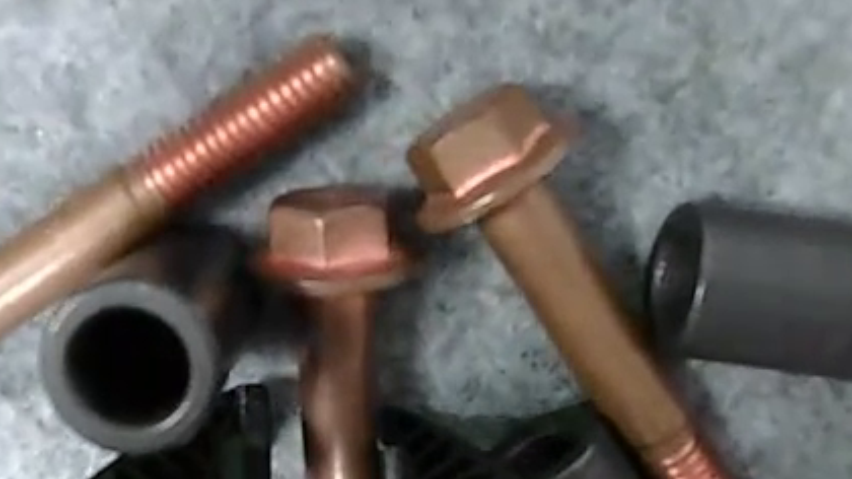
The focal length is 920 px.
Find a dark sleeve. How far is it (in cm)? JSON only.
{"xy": [814, 293], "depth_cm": 10.4}
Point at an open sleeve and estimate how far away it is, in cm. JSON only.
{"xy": [126, 370], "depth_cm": 10.4}
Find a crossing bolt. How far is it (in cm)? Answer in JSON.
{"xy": [599, 362], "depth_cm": 11.2}
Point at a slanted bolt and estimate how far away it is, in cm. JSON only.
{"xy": [82, 242], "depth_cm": 11.3}
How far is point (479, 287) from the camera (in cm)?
11.8
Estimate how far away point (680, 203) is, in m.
0.112
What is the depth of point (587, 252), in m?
0.109
